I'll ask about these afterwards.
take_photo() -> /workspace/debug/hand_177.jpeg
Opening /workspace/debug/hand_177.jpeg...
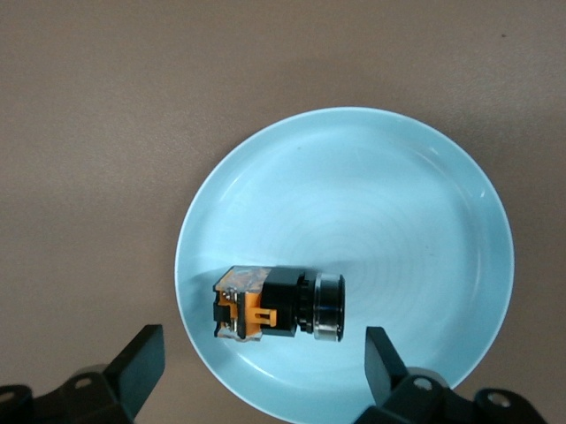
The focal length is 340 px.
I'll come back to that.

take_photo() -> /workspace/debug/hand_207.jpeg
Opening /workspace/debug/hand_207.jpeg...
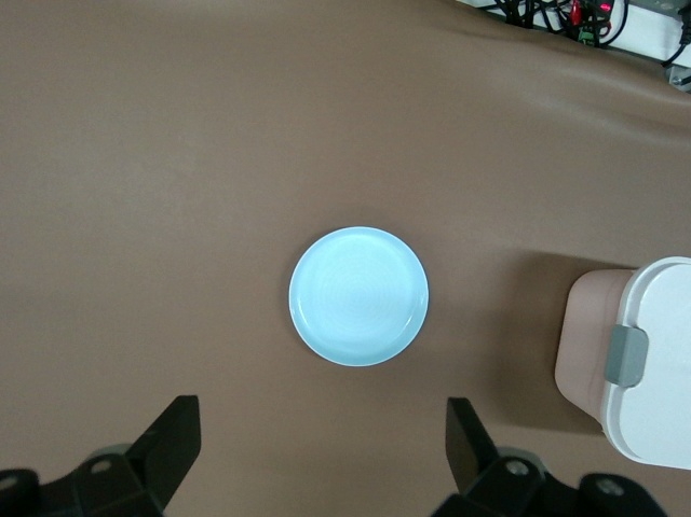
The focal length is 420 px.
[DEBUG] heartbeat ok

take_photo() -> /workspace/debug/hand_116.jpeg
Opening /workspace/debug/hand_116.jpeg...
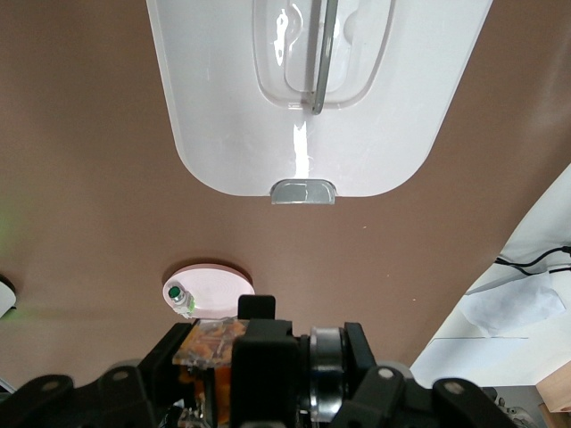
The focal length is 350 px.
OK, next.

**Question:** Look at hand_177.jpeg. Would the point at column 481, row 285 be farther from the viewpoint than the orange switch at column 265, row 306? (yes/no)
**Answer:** Yes.

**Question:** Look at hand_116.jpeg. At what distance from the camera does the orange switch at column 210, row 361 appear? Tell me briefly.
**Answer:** Maybe 12.3 cm.

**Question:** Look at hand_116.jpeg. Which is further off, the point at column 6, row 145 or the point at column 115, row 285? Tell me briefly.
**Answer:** The point at column 115, row 285 is deeper.

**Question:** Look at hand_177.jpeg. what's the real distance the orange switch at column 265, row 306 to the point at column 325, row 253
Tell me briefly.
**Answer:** roughly 5.1 cm

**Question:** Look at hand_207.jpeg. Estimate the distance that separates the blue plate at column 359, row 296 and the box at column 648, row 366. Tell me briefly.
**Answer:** ~34.2 cm

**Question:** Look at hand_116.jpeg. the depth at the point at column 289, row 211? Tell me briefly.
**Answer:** 57.6 cm.

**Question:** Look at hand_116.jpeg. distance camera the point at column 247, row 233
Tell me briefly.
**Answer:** It's 60.5 cm away.

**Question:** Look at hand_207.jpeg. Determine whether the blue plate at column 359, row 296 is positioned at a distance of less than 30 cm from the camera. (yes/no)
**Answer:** No.

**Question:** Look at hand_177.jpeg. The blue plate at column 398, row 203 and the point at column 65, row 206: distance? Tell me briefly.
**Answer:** roughly 19.4 cm

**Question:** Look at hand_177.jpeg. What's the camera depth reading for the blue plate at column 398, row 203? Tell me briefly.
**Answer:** 19.5 cm or so.

